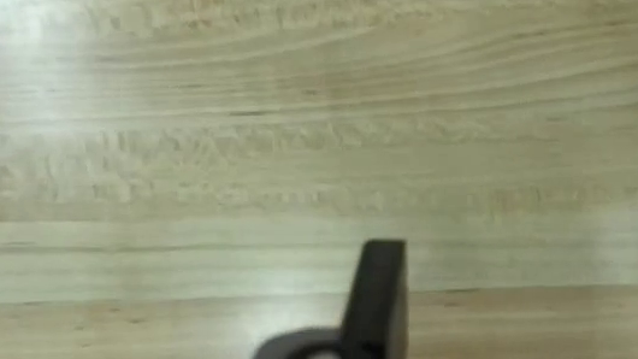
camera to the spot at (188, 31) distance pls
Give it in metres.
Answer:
I'd say 0.245 metres.
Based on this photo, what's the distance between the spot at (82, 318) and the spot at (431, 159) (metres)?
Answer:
They're about 0.118 metres apart.
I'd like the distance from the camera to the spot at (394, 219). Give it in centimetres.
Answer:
Around 25.2 centimetres.
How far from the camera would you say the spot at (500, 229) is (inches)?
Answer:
9.7 inches or so.
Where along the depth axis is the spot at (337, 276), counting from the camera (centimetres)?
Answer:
Estimated at 26.2 centimetres.
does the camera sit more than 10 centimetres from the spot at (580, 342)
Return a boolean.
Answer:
true
